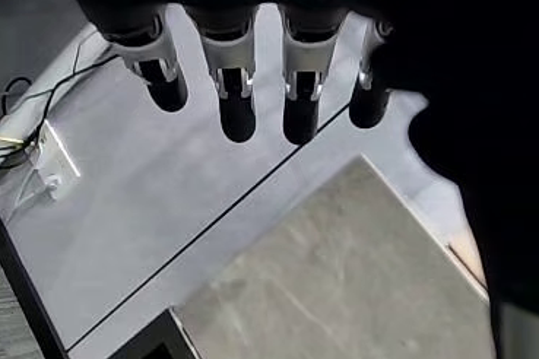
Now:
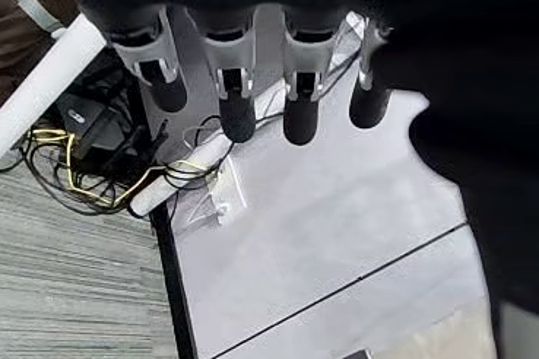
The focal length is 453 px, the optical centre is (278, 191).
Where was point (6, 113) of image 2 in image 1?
out of view
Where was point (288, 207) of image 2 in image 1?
[125, 168]
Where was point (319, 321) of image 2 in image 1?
[178, 276]
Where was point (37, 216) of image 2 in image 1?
out of view
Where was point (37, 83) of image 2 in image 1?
out of view
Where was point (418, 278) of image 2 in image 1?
[262, 212]
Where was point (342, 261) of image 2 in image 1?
[190, 212]
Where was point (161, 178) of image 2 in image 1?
out of view
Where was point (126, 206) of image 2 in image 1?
out of view
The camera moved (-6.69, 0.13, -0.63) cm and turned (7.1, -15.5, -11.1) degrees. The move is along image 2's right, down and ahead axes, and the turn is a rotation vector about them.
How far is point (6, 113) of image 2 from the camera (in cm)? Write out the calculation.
Match in image 1: out of view, so can't triangulate
Depth: about 73.1 cm
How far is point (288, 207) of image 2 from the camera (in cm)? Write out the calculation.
Match in image 1: (125, 168)
Lens distortion: small
Without the rotation = (125, 168) rotated by (-7.1, 15.5, 11.1) degrees = (254, 208)
Parallax in x = 254 - 288 = -34 px
Pixels from centre = 254 - 278 = -24 px
Depth = (focal length * move right - pixels from centre * move ahead) / parallax = (453 * (-6.69) - (-24) * (-0.63)) / (-34) = (-3030.57 - 15.12) / (-34) = -3045.69 / (-34) = 89.6 cm
